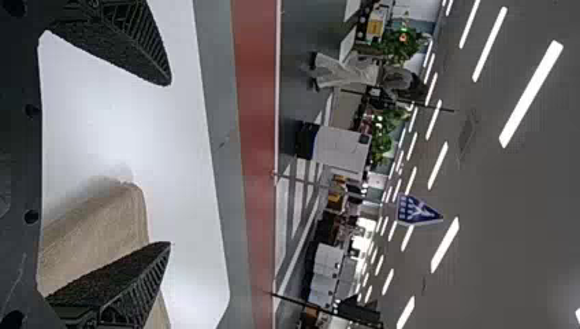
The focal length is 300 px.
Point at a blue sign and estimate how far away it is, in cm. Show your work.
Pixel: (416, 214)
Edges: (397, 210), (435, 210)
Size in the image = 435 - 397 = 38 px
Physical size ≈ 40.7 cm
Depth = focal length × physical size / size in the image = 300 × 40.7 / 38 = 321.3 cm
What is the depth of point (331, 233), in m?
9.305
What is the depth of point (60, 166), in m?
0.309
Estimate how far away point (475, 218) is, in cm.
422.3
